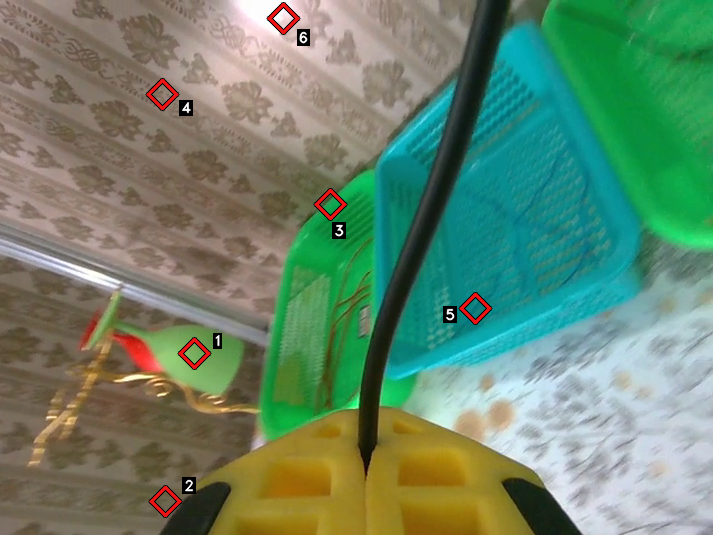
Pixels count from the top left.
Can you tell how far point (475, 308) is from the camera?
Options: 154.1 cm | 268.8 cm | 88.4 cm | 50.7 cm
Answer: 50.7 cm
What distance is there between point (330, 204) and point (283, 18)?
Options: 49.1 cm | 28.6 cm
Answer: 28.6 cm
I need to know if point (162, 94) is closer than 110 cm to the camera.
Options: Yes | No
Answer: Yes
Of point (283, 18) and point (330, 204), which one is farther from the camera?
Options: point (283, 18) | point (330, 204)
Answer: point (330, 204)
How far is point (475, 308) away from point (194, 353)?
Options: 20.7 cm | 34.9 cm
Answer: 34.9 cm
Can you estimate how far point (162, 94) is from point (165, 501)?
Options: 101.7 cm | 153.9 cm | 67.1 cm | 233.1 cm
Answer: 67.1 cm
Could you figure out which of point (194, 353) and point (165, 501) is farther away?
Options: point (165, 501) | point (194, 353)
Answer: point (165, 501)
